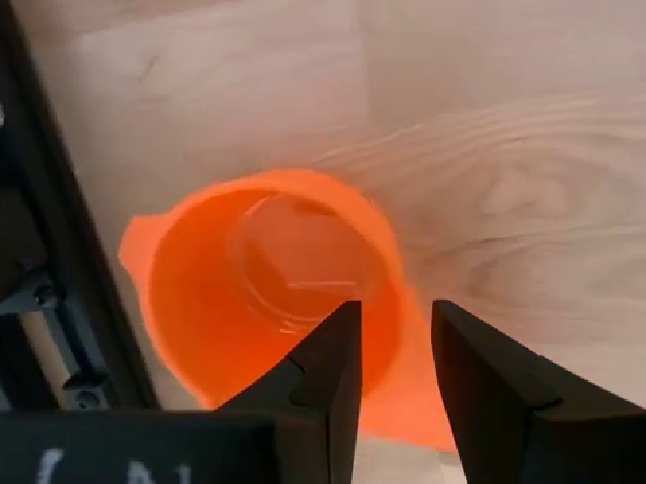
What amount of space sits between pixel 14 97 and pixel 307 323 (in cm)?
13.1

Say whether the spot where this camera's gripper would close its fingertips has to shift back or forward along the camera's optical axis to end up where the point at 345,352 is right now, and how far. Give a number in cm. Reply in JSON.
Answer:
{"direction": "back", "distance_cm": 3.2}

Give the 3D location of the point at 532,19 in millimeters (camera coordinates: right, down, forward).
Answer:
(64, -68, 128)

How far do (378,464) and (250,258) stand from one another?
0.406 ft

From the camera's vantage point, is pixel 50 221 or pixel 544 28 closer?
pixel 544 28

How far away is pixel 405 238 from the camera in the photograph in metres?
0.164

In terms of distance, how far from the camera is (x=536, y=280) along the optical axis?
0.520 ft

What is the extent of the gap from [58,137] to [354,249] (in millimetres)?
122

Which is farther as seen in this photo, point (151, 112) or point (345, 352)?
point (151, 112)

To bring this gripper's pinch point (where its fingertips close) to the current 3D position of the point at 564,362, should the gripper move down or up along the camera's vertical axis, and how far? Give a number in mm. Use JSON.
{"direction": "down", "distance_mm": 29}

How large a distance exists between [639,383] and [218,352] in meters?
0.165

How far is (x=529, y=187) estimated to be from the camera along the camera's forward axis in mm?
147

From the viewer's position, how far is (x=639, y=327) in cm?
15.6

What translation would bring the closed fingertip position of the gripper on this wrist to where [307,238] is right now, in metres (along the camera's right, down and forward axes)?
(-0.023, -0.021, 0.054)

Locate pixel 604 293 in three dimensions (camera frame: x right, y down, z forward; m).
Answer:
(0.105, 0.019, 0.154)

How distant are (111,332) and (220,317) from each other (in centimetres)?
6.3

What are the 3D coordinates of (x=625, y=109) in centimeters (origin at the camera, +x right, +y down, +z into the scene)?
(9.6, -4.2, 13.1)

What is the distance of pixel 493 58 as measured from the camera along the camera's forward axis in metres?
0.135

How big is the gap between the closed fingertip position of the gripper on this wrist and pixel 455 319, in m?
0.023

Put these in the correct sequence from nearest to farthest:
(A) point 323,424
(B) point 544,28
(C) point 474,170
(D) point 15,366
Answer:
(A) point 323,424
(B) point 544,28
(C) point 474,170
(D) point 15,366

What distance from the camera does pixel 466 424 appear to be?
78mm

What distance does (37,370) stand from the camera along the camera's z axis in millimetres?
207

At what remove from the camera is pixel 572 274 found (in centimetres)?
15.5

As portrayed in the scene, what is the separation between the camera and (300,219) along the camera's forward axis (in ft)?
0.527

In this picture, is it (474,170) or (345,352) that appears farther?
(474,170)

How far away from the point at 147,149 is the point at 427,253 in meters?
0.116

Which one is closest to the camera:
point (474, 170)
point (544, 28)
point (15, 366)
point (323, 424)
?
point (323, 424)
